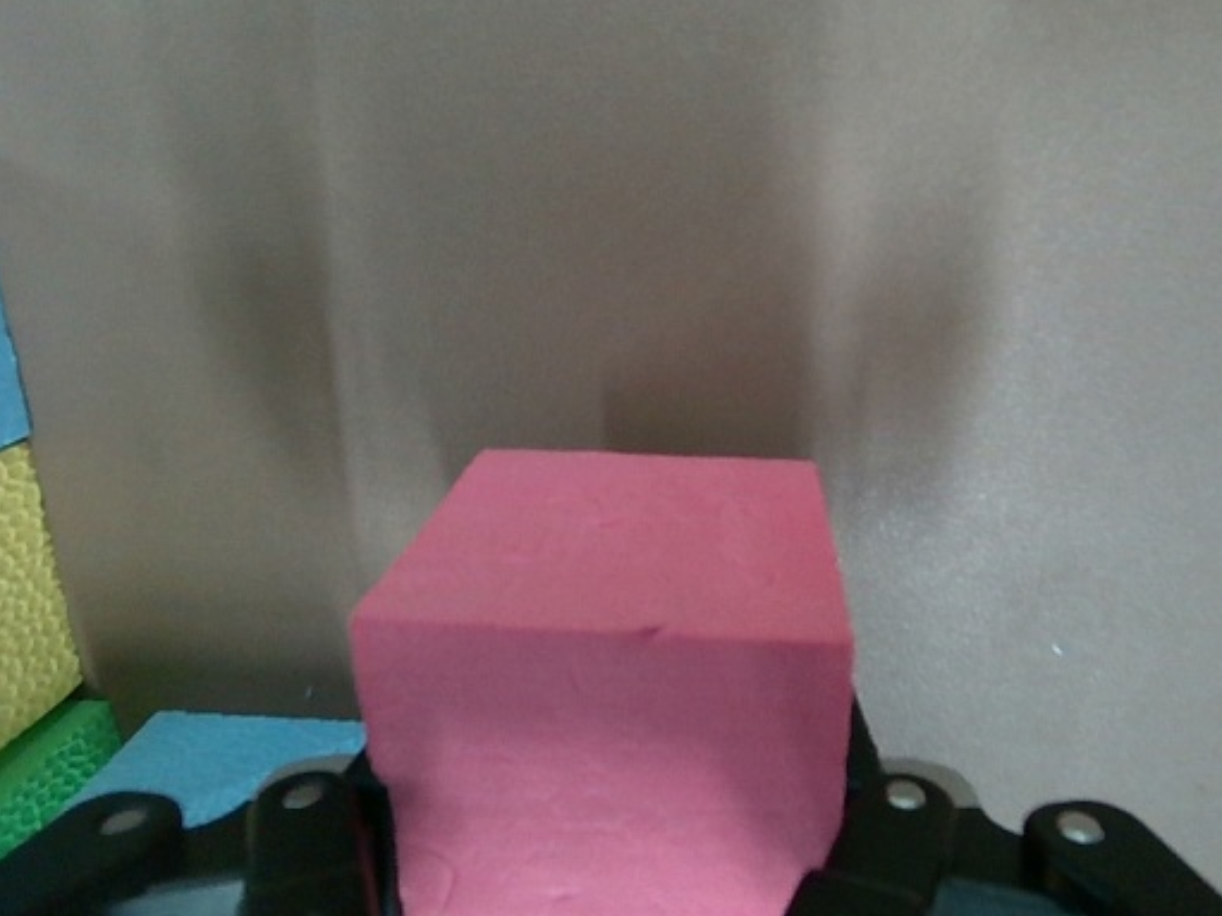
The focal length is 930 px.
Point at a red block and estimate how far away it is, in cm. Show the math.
Pixel: (603, 654)
Edges: (362, 703), (850, 703)
Span in pixels = 850 − 362 = 488 px
Physical span ≈ 5.9 cm
Distance from the camera = focal length × physical span ÷ span in pixels = 930 × 5.9 ÷ 488 = 11.2 cm
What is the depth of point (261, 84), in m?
0.163
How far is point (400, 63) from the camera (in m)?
0.159
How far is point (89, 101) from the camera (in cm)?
16.8
